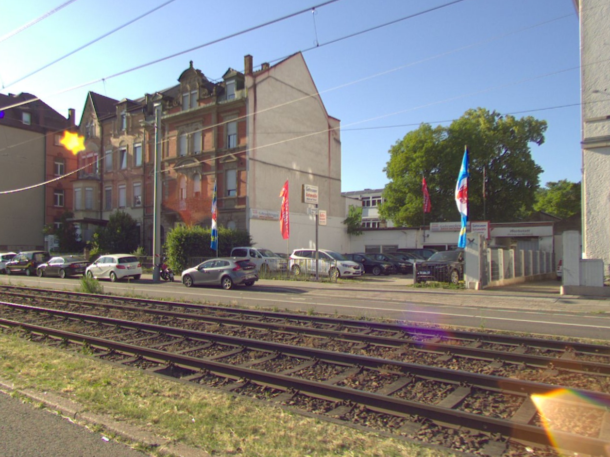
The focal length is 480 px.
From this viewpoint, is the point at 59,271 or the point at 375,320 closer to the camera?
the point at 375,320

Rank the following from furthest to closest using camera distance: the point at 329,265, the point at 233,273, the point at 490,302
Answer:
the point at 329,265, the point at 233,273, the point at 490,302

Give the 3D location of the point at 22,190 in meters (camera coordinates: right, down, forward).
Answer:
(-31.04, -4.08, 50.07)

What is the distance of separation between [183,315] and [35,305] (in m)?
5.64

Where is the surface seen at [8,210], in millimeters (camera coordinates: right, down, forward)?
(-31905, -1918, 48675)

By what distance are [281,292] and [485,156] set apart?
44.0m

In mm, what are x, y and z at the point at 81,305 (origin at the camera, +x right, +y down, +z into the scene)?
(-6146, 2069, 12686)

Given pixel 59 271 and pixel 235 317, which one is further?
pixel 59 271

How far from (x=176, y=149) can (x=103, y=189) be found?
11349 millimetres

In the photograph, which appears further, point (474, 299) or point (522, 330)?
point (474, 299)

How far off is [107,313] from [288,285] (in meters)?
13.4

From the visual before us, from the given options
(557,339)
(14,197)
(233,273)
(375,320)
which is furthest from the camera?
(14,197)

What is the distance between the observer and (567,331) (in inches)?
396

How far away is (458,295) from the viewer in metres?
19.7

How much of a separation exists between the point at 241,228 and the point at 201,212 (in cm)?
390

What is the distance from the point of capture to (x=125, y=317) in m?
10.7

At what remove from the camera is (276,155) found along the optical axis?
39.2 m

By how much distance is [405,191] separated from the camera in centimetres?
6065

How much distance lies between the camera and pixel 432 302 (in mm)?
17967

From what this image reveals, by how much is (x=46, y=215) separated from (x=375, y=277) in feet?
131

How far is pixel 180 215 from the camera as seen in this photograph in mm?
38239

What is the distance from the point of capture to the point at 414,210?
56982 millimetres

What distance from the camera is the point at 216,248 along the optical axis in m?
29.3
